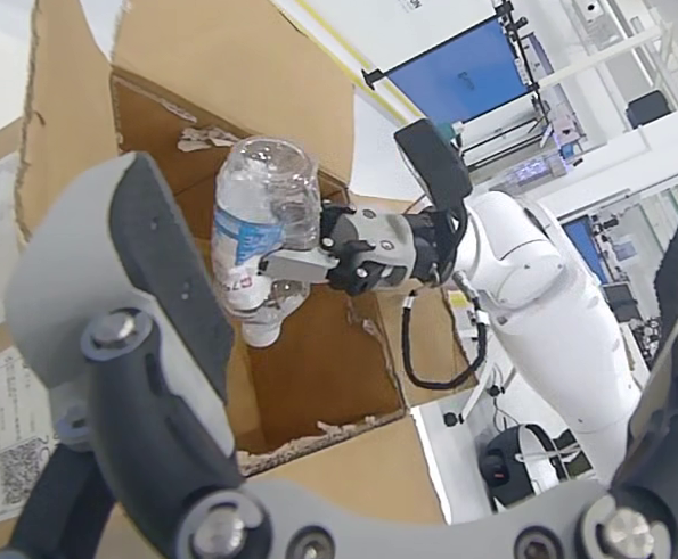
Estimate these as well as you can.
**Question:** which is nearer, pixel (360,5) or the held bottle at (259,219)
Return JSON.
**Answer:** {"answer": "held bottle at (259,219)"}

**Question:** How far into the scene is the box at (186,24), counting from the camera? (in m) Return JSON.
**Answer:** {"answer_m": 0.37}

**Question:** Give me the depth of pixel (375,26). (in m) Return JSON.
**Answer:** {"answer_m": 3.16}

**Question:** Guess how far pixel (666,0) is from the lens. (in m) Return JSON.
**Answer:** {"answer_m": 6.51}

